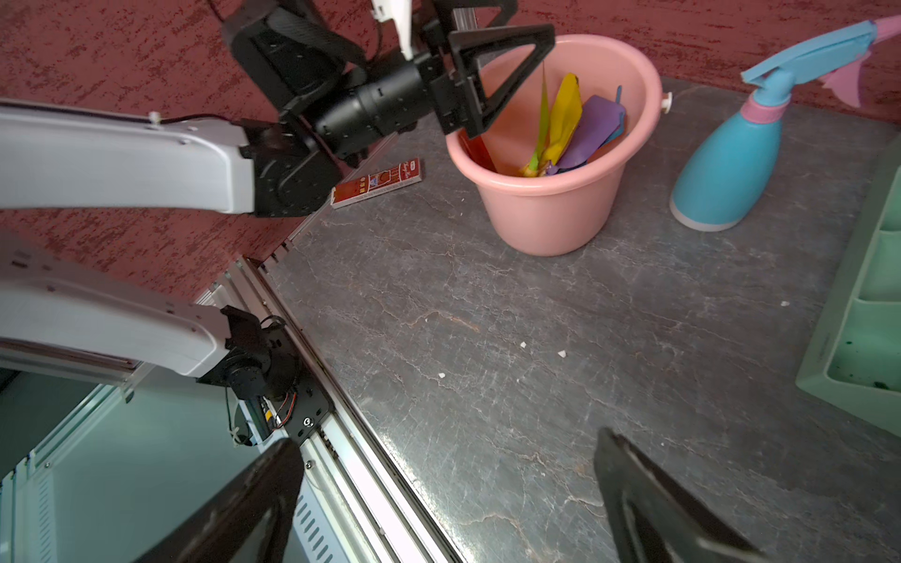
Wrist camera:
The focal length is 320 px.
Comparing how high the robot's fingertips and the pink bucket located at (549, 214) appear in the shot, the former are lower.
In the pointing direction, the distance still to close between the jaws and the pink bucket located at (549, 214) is 26.9 centimetres.
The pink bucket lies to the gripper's right.
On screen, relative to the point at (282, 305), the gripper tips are lower.
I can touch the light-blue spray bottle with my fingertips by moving 30.0 centimetres to the right, 2.4 centimetres up and 29.0 centimetres forward.
